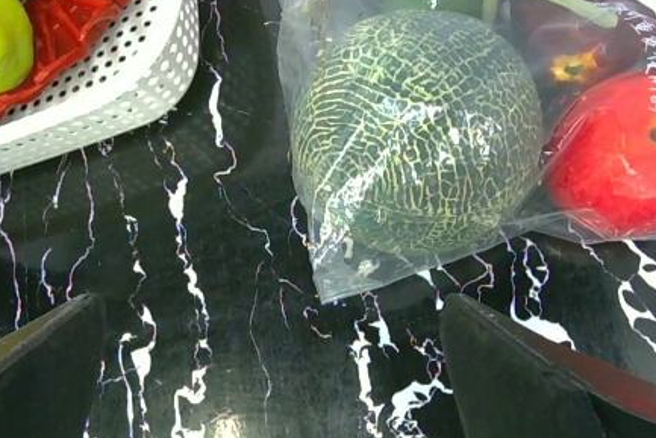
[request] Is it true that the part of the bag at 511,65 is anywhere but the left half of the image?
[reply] Yes
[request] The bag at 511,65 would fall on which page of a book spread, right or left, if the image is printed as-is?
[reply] Right
